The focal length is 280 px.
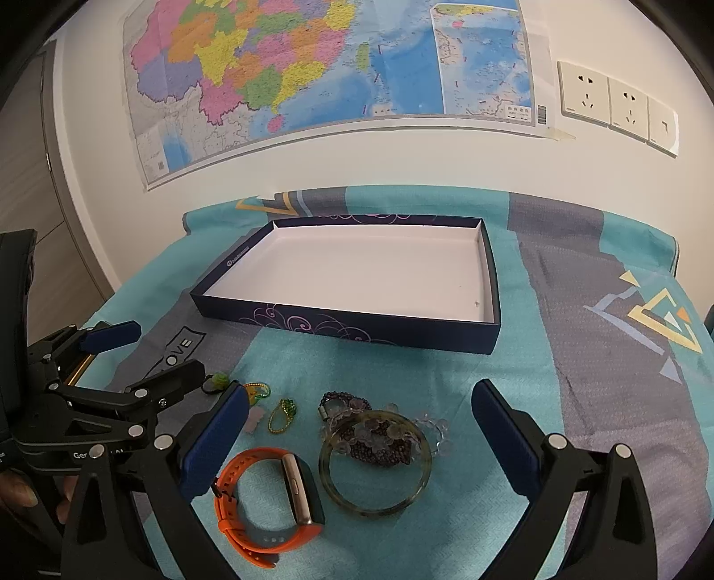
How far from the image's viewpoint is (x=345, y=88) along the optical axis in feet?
1.022

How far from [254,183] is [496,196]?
0.431 metres

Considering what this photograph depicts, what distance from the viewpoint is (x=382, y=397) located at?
17.5 cm

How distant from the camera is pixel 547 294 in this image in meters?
0.221

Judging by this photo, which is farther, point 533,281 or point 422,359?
point 533,281

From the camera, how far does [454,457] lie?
5.26 inches

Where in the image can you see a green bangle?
[375,461]

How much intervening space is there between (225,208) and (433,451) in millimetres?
566

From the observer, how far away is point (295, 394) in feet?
0.611

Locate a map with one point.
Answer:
[313,66]

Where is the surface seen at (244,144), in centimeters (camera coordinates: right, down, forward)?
(-21.5, -31.0, 41.6)

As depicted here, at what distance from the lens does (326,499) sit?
125 millimetres

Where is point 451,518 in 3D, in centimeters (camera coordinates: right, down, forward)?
(4.9, 11.0, 10.6)

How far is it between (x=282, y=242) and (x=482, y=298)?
287mm

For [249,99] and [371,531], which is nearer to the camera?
[371,531]

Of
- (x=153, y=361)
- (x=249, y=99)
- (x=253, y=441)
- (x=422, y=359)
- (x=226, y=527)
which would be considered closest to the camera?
(x=226, y=527)

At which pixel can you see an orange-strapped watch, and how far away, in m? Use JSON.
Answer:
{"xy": [267, 499], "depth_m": 0.127}

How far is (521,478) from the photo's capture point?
6.1 cm

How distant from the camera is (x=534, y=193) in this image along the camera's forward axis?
1.052 ft

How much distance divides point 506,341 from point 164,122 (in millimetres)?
772
